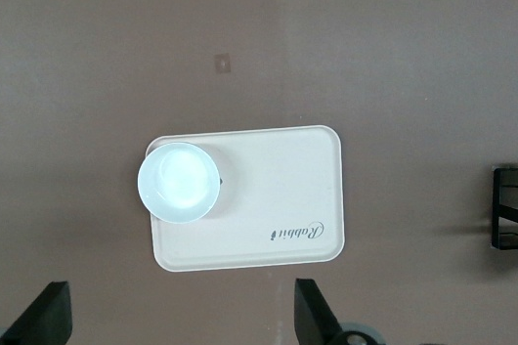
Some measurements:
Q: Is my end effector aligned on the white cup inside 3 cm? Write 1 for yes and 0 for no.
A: 0
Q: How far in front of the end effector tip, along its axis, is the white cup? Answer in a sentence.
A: Along the gripper's pointing direction, the white cup lies ahead of the fingertips by 42.1 cm.
